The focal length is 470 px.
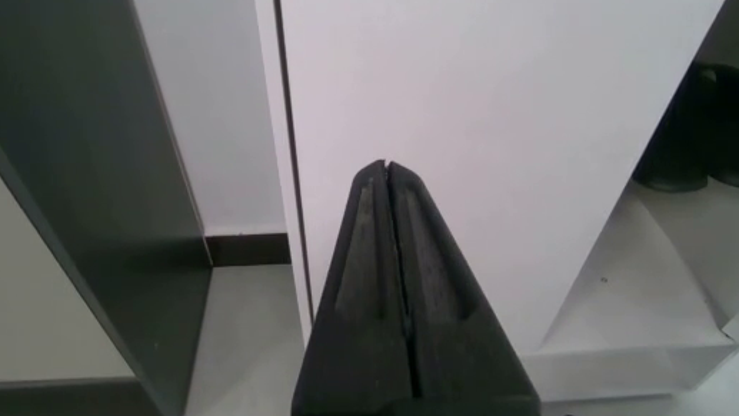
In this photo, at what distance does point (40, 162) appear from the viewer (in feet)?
1.106

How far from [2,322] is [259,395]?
1.085 feet

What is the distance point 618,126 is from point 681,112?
0.217 meters

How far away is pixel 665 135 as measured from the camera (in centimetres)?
46.3

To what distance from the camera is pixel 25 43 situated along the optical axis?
320 millimetres

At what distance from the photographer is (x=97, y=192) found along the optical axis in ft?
1.376

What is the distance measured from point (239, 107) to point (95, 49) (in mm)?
203

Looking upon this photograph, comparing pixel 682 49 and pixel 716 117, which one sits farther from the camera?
pixel 716 117

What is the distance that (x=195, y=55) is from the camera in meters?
0.548

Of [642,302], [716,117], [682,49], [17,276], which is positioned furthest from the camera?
[642,302]

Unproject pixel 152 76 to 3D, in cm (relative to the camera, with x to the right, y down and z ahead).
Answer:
(-26.3, -16.0, 55.2)

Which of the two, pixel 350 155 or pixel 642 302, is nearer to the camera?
pixel 350 155

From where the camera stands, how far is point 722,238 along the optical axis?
57.4 centimetres

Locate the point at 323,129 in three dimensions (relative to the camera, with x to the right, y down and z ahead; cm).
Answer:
(-2.9, -5.1, 30.0)

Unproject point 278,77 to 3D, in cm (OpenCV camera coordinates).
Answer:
(-5.4, -7.6, 27.1)

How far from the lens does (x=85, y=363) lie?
0.483 m

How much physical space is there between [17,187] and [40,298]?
0.433ft

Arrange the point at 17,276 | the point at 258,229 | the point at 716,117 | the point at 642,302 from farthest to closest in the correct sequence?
the point at 258,229 → the point at 642,302 → the point at 716,117 → the point at 17,276

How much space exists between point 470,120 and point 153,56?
0.422 metres

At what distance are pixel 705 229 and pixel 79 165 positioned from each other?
0.707 m

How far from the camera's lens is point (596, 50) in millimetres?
282

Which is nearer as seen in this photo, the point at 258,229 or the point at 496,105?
the point at 496,105

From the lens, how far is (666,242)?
26.10 inches
